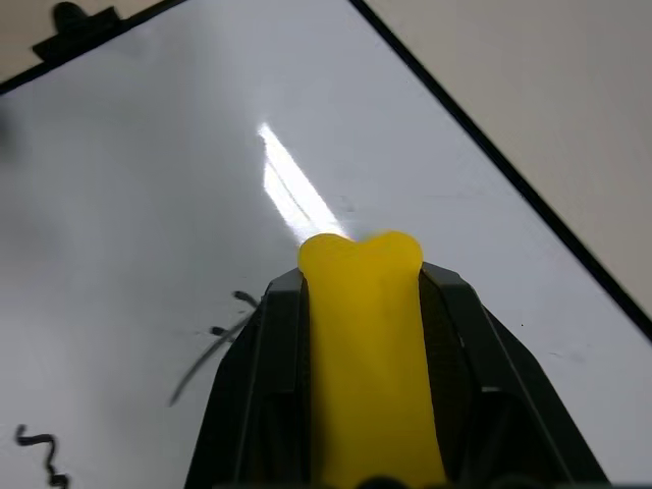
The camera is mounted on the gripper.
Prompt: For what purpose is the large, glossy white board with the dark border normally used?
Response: It is normally used for writing and drawing with erasable markers.

Prompt: what depth is pixel (316, 396) at
Use cm. Roughly is fine.
Response: 8

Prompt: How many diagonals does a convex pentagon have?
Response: A convex pentagon has five diagonals.

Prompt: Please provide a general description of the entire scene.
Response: A glossy white board with a black border fills most of the view, with a beige surface visible beyond its edges. A yellow object appears between black gripper parts in the foreground, and a few dark marks are drawn on the board. A bright reflection of light is visible near the center.

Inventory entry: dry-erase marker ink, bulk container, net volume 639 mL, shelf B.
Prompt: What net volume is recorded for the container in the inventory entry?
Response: 639 mL

Prompt: pixel (330, 427) further than 3.5 centimeters from cam
Response: yes

Prompt: How far off is the spot at (367, 345) from whoever took this picture (cm)? Roughly is fine.
Response: 9

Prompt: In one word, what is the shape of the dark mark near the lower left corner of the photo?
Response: Wavy

